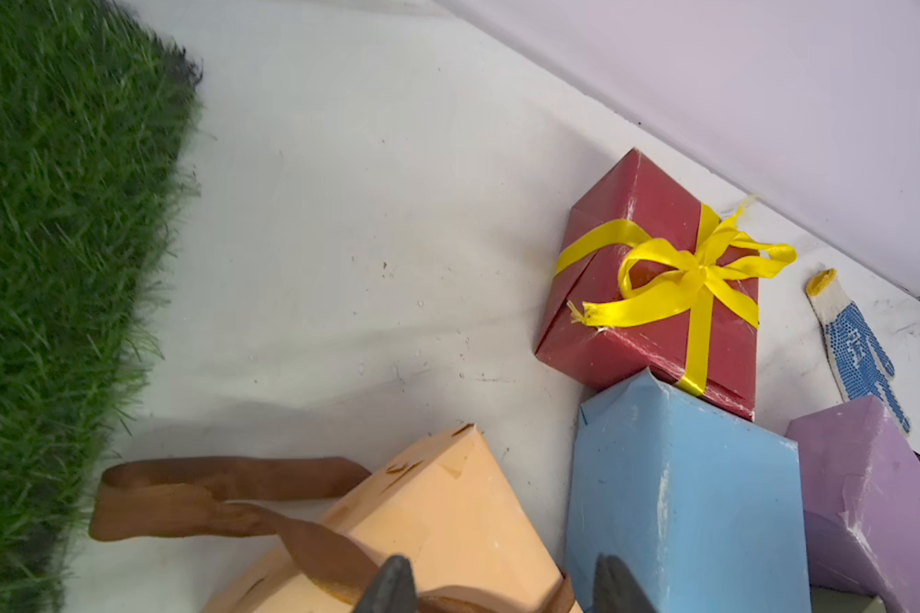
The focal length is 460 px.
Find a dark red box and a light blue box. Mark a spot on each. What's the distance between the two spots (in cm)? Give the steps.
Dark red box: at (641, 335), depth ≈ 26.8 cm
Light blue box: at (684, 534), depth ≈ 24.0 cm
Offset across the image ≈ 9.7 cm
Depth offset = 26.8 - 24.0 = 2.8 cm
Distance = sqrt(offset across the image^2 + depth offset^2) = sqrt(9.7^2 + 2.8^2) = 10.1 cm
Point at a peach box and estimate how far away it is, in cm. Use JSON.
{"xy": [447, 520], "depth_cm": 19.4}
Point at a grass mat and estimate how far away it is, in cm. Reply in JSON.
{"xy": [5, 271], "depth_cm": 18.2}
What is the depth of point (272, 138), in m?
0.270
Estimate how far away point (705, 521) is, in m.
0.250
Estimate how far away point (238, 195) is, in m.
0.251
